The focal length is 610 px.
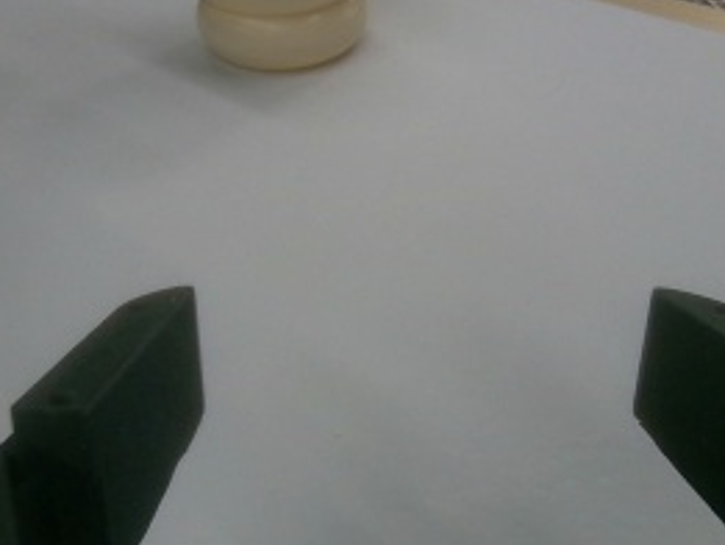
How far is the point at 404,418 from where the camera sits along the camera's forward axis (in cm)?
19.2

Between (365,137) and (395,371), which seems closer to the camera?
(395,371)

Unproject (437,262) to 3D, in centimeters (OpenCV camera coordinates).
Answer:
(3.0, -0.4, 24.1)

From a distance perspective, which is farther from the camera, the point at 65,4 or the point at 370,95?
the point at 65,4

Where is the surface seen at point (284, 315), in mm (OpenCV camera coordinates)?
(-29, 16, 223)

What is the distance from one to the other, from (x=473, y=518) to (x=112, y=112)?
274mm

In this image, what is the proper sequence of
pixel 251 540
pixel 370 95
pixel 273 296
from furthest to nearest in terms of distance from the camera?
pixel 370 95
pixel 273 296
pixel 251 540

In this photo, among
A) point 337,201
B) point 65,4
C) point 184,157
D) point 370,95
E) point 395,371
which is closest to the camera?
point 395,371

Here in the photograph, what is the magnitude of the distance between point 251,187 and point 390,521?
0.163 m

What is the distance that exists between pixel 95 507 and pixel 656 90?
0.351 meters

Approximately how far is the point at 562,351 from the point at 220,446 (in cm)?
11.9

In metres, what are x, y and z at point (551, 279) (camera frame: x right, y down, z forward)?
(0.073, 0.003, 0.234)

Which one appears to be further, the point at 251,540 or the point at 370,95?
the point at 370,95

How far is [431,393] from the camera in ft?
0.652

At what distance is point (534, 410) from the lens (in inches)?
7.62

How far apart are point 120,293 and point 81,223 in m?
0.050

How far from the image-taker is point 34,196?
0.898ft

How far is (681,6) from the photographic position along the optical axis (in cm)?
46.4

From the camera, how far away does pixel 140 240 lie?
0.828ft

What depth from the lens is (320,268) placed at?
240 millimetres

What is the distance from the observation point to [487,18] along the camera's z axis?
1.309ft

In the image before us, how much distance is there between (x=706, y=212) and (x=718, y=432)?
0.670 ft

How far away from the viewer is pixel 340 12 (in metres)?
0.336
